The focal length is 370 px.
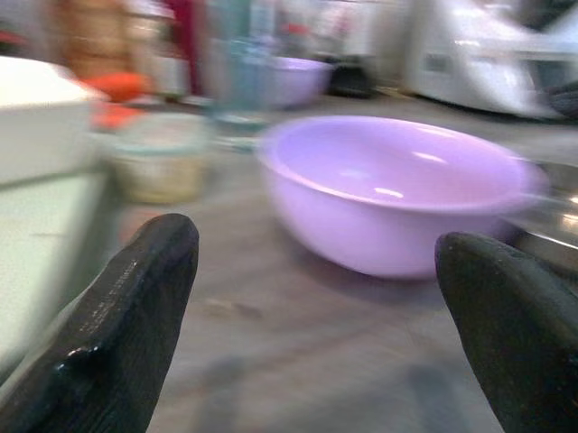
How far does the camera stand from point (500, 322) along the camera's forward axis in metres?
0.074

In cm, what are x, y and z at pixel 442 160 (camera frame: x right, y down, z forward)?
(10.1, -3.8, 24.8)

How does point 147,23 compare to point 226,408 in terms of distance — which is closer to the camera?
point 226,408

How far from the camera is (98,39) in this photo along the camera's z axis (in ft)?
1.623

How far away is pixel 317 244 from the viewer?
0.189 meters

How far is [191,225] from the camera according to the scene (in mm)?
94

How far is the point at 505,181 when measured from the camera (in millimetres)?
204

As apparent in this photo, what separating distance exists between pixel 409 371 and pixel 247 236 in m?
0.118

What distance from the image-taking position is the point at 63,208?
0.197 m

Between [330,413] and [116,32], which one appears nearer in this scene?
[330,413]

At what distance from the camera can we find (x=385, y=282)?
0.190m

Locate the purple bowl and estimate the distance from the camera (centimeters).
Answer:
(396, 194), 25.1 centimeters

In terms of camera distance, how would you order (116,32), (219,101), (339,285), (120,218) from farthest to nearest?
1. (116,32)
2. (219,101)
3. (120,218)
4. (339,285)

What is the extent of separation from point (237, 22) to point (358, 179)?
0.621 ft

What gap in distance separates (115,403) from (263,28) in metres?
0.338

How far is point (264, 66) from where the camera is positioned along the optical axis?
334 millimetres

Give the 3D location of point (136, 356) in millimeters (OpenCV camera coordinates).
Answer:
(-27, 25, 64)

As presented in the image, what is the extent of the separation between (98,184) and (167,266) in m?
0.177
